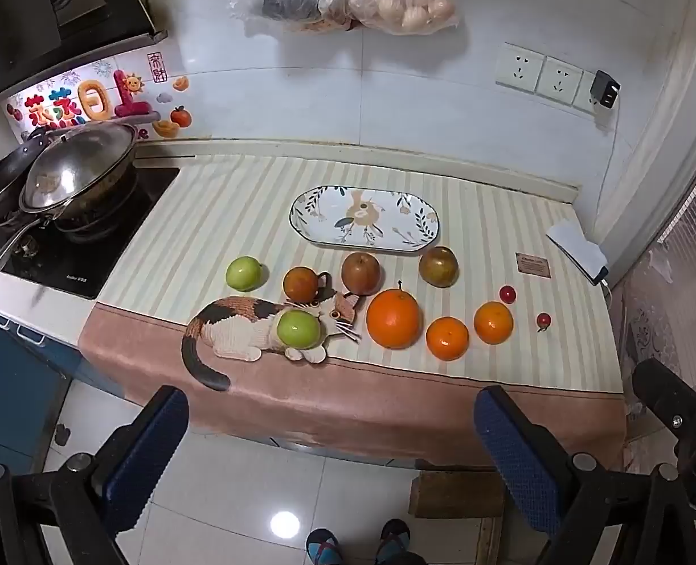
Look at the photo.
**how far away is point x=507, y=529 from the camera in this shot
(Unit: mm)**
It's roughly 814 mm from the lens.

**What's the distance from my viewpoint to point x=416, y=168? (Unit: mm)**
Maybe 754 mm.

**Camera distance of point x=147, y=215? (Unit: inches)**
About 26.3 in from the camera.

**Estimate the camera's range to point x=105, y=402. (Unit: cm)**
Roughly 113.1 cm from the viewpoint.

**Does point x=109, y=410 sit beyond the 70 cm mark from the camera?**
yes

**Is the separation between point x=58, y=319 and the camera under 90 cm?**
yes

